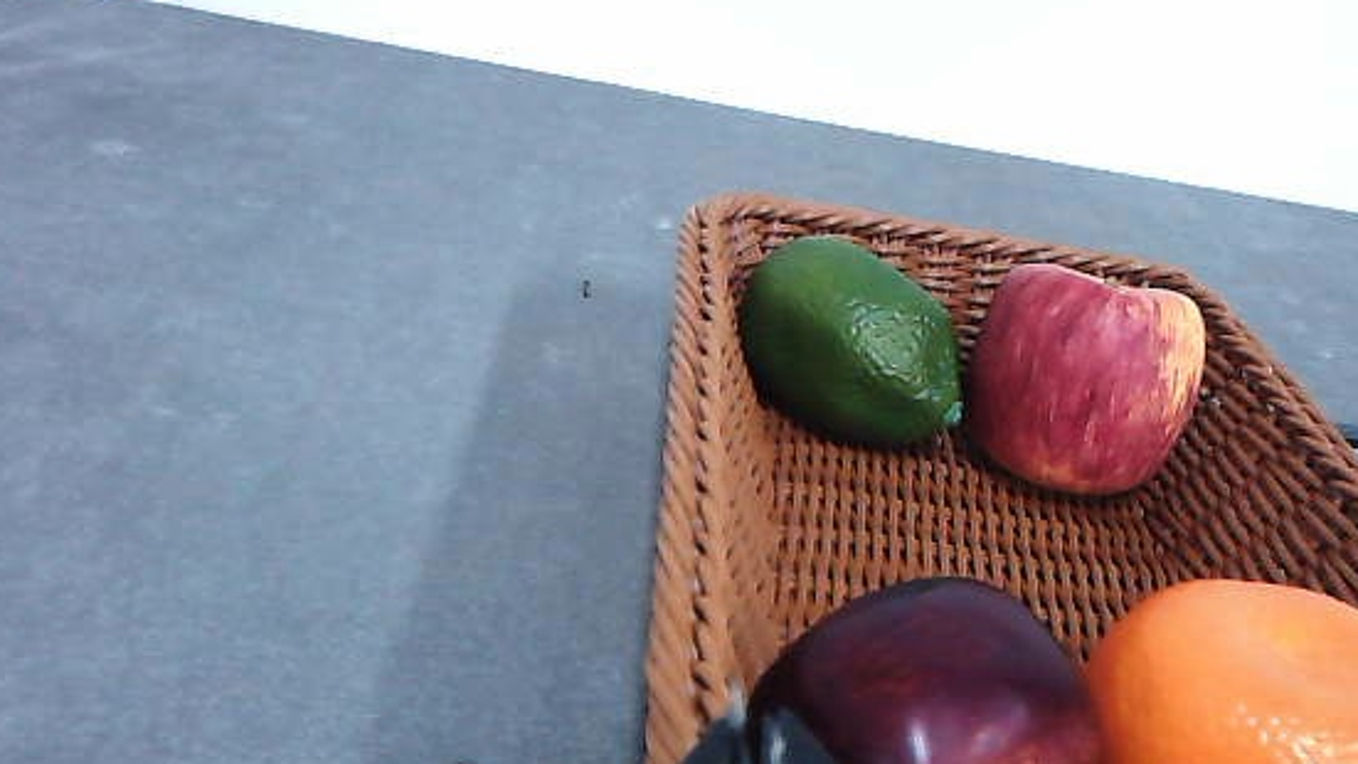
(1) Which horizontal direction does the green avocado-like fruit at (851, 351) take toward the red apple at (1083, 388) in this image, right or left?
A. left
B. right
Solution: B.
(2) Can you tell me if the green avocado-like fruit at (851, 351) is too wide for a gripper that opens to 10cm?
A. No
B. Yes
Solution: A.
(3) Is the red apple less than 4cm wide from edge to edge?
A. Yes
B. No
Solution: B.
